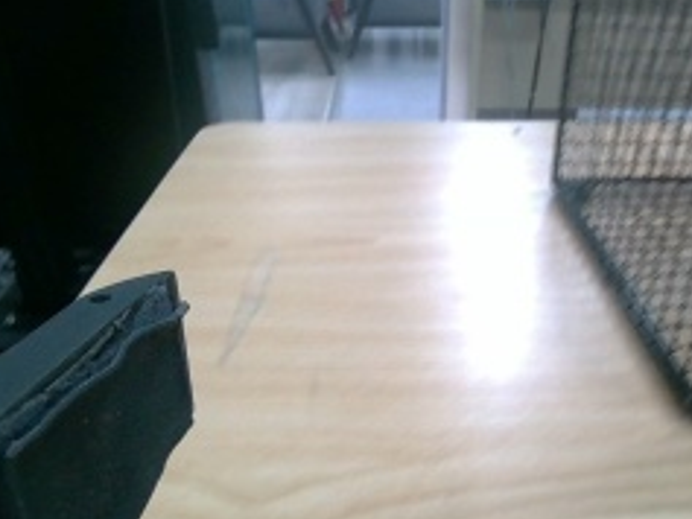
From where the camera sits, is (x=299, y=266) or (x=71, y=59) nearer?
(x=299, y=266)

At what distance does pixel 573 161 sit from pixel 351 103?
7.953 ft

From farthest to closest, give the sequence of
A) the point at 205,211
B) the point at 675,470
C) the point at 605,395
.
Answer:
the point at 205,211 → the point at 605,395 → the point at 675,470

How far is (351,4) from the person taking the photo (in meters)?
3.69

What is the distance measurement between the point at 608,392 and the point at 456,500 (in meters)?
0.07

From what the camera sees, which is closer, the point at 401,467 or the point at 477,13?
the point at 401,467

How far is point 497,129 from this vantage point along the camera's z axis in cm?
45.9

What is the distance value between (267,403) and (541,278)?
13.8cm

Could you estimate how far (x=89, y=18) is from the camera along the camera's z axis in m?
1.12

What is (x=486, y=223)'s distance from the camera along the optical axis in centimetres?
33.3

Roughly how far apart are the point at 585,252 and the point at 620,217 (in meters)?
0.05

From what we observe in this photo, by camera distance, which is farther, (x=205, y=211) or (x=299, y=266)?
(x=205, y=211)

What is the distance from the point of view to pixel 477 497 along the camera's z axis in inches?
7.05

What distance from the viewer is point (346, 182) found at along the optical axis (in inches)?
15.14

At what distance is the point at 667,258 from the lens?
29.1 cm

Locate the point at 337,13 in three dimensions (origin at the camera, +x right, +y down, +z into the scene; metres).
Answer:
(-0.035, -1.365, 3.606)

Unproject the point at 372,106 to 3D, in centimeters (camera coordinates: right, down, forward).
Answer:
(11.9, -64.2, 270.3)

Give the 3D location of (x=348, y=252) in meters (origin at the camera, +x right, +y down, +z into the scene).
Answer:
(0.002, -0.003, 0.312)

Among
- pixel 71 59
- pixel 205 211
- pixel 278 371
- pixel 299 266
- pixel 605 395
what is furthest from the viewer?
pixel 71 59

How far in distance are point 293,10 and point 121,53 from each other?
2182 mm

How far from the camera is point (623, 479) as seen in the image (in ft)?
0.59

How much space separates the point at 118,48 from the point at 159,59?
0.07 m

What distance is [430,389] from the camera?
22.1cm
